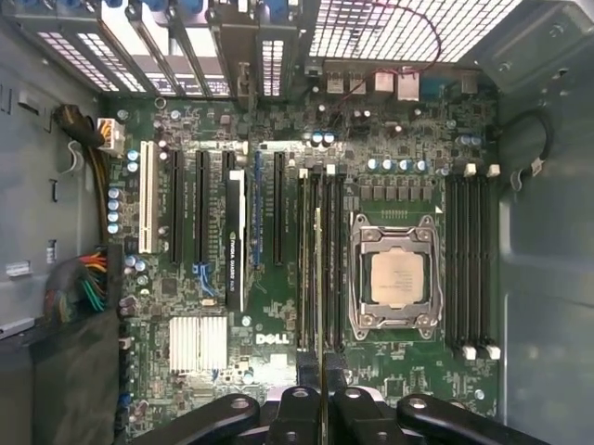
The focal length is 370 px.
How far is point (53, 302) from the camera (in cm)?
21.8
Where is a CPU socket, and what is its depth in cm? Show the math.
Position in the image: (394, 289)
Opposite edges: (395, 227), (395, 328)
Size in the image = 328 - 227 = 101 px
Physical size ≈ 8.2 cm
Depth = focal length × physical size / size in the image = 370 × 8.2 / 101 = 30.0 cm
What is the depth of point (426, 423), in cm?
9.9
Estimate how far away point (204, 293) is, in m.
0.29
